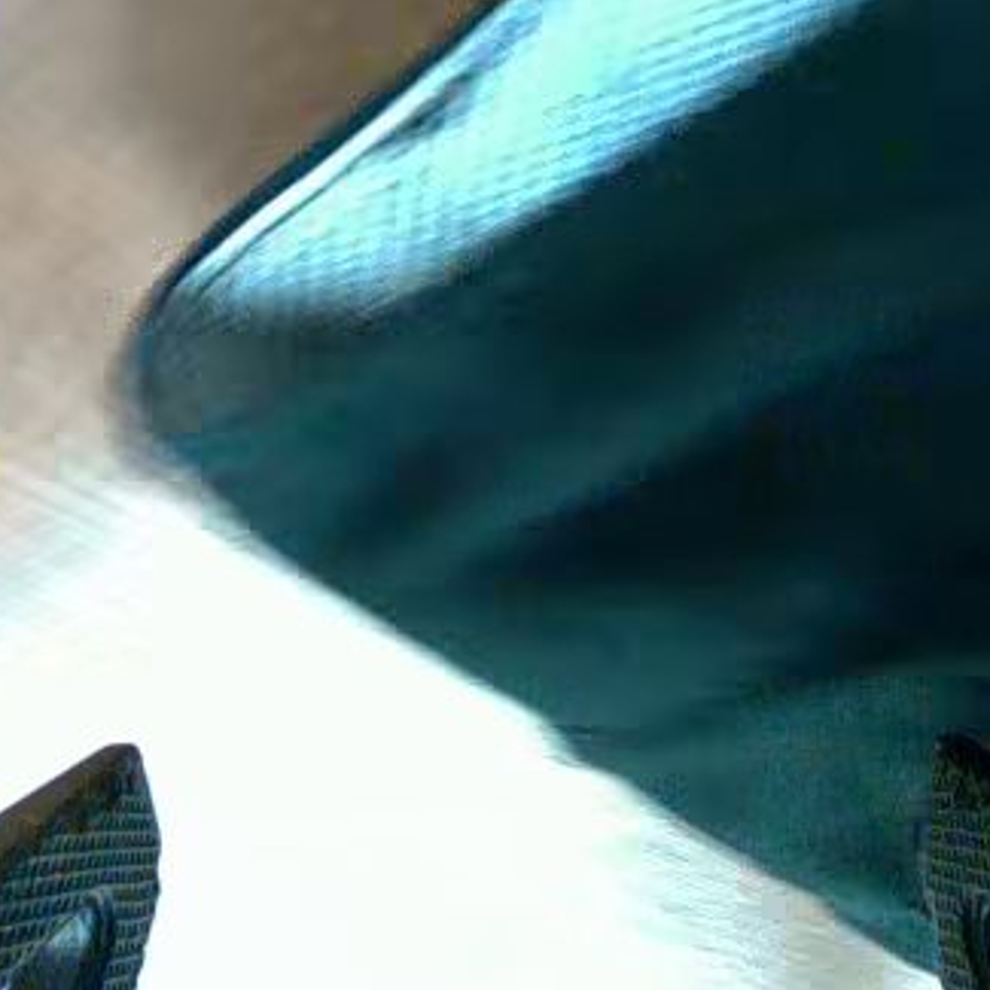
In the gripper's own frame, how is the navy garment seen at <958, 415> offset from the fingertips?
Right by 4.5 cm, up by 2.9 cm and forward by 2.5 cm
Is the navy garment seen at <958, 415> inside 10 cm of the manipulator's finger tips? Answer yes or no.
Yes
